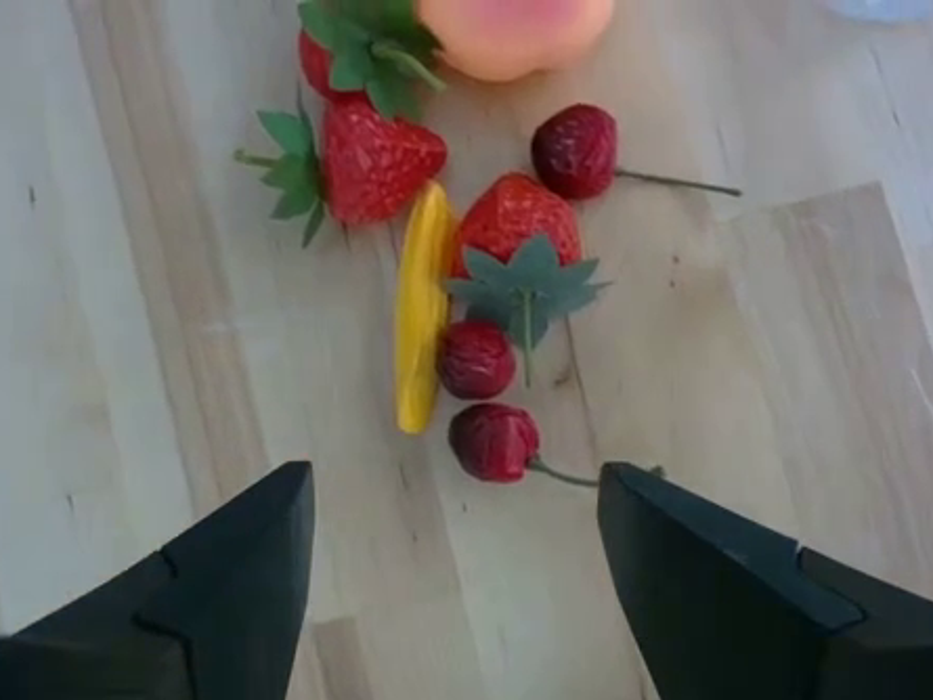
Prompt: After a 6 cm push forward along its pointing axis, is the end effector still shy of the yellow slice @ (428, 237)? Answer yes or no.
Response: Yes

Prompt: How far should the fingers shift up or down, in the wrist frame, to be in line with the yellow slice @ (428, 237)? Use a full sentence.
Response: According to the wrist camera, the yellow slice @ (428, 237) sits relative to the claw's center line at 2.6 cm up.

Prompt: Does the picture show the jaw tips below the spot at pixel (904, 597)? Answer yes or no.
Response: No.

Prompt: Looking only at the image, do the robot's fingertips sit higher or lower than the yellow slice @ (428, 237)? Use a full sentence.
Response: The robot's fingertips are lower in the image.

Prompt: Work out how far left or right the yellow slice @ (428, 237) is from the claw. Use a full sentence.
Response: Laterally, the yellow slice @ (428, 237) lies away from the gripper tips by 0.6 cm to the left.

